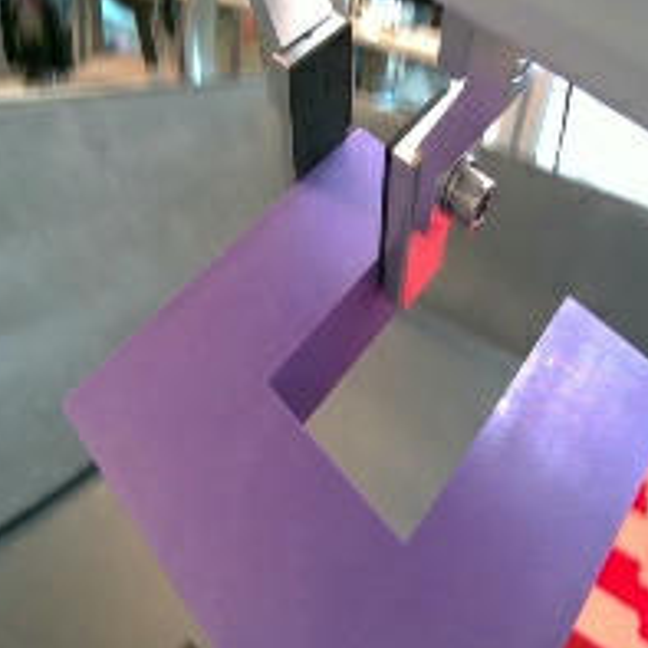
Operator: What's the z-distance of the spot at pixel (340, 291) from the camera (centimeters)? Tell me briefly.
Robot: The camera is 12.2 cm from the spot at pixel (340, 291).
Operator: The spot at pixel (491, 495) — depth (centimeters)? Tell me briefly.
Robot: The depth is 10.0 cm.
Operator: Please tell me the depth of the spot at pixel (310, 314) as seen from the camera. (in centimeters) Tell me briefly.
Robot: Maybe 11.9 cm.
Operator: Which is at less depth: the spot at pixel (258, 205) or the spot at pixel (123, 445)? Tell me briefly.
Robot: Looks like the spot at pixel (123, 445).
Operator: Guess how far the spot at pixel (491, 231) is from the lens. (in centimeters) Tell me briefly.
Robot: About 52.8 cm from the camera.
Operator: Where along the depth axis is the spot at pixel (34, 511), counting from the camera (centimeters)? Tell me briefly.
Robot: About 31.5 cm from the camera.
